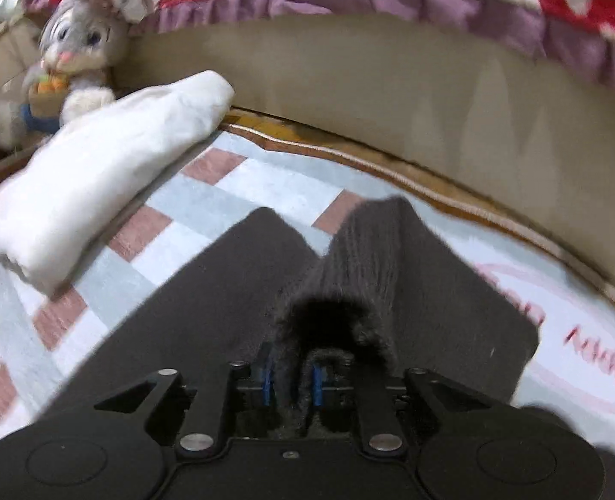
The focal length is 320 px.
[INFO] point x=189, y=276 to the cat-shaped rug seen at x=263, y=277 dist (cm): not in this picture
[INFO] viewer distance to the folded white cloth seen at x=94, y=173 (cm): 33
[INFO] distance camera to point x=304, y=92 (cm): 41
